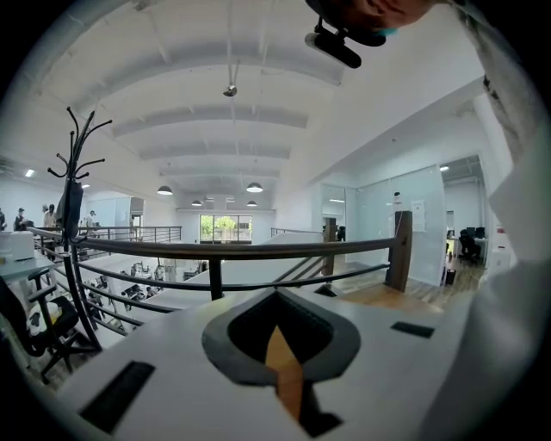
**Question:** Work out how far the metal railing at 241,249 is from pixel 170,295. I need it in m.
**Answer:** 2.32 meters

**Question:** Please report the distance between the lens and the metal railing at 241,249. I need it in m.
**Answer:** 0.65 meters

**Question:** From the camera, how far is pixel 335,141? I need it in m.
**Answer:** 2.04 meters

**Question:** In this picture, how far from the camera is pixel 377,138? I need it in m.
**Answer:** 1.24 meters

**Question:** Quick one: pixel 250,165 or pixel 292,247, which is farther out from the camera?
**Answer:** pixel 250,165

